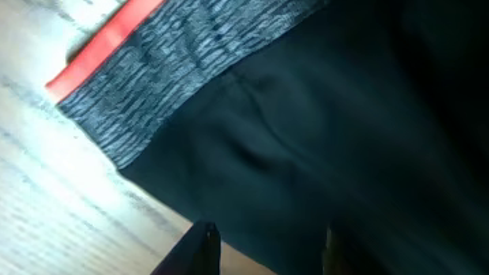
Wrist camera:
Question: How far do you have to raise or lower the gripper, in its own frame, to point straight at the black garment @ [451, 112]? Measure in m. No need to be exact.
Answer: Down: 0.03 m.

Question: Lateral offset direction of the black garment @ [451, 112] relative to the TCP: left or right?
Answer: Right.

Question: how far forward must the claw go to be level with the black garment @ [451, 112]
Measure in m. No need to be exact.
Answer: 0.11 m.

